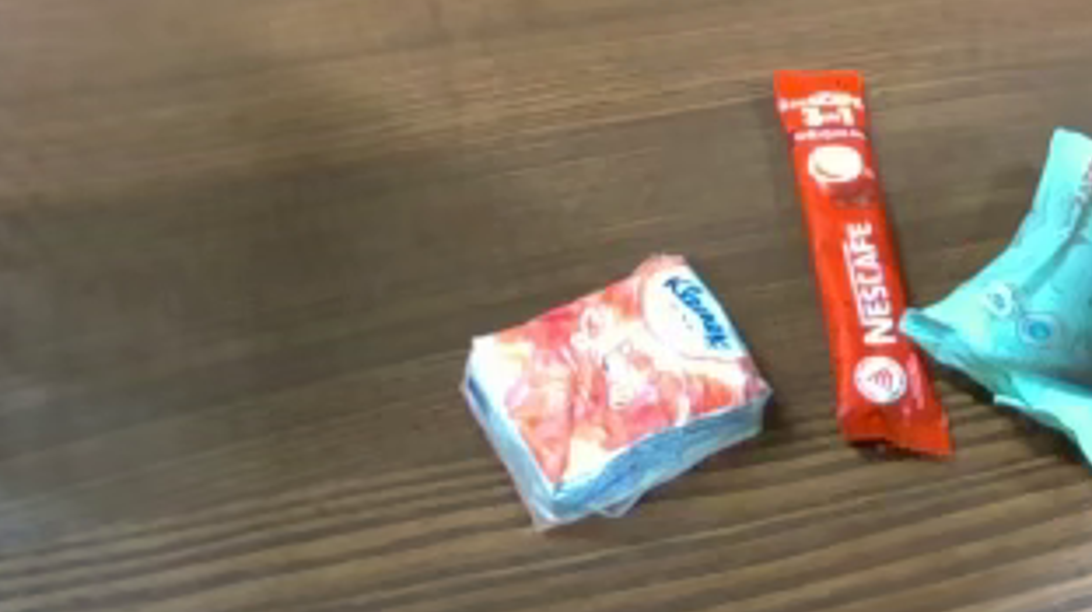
Is the package at (617, 389) too wide to fit in a gripper that opens to 10 cm?
A: Yes
B: No
B
To reach the red-and-white packet at (890, 407), does the package at (617, 389) need to go left or right, judging by the image?
A: right
B: left
A
